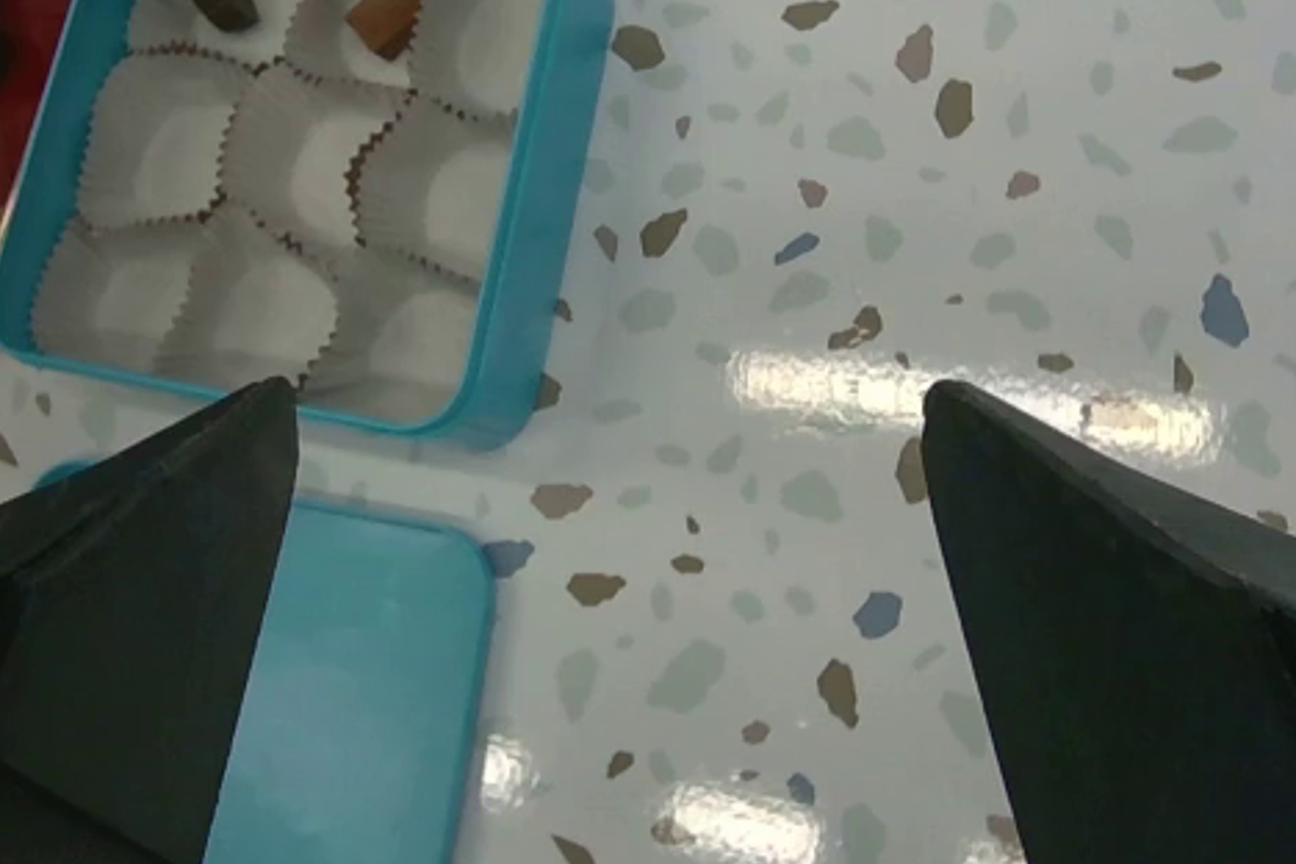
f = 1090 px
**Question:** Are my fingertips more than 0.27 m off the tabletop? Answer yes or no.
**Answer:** No

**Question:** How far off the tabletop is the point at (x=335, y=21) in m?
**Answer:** 0.018 m

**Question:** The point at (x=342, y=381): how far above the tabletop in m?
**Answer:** 0.019 m

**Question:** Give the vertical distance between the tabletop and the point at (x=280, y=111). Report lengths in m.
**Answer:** 0.020 m

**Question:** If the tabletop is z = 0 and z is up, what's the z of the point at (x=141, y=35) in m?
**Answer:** 0.026 m

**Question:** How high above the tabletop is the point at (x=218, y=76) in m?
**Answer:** 0.018 m

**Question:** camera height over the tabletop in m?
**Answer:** 0.353 m

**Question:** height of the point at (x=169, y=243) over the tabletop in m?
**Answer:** 0.015 m

